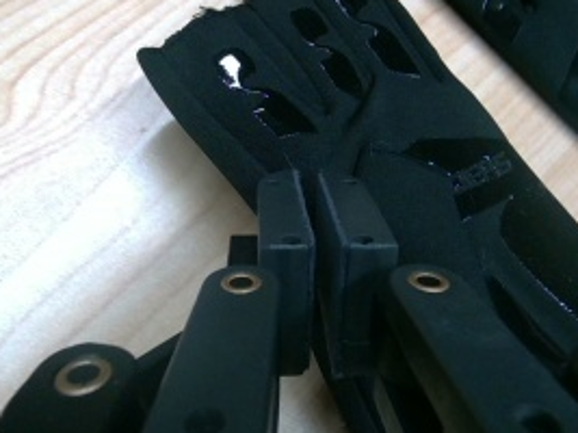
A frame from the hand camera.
### quick q: point (130, 35) under 7 cm from the cam?
a) Yes b) No
b

### Depth reading at point (96, 55)?
a) 65.9 cm b) 13.9 cm c) 30.3 cm d) 143.2 cm
b

### does point (397, 198) exceed 5 cm in distance from the camera
a) No b) Yes
b

### Can you tell if point (336, 124) is more than 20 cm away from the camera?
a) Yes b) No
b

### Which has the larger distance to the camera, point (96, 5) or point (161, 221)?
a) point (96, 5) b) point (161, 221)
a

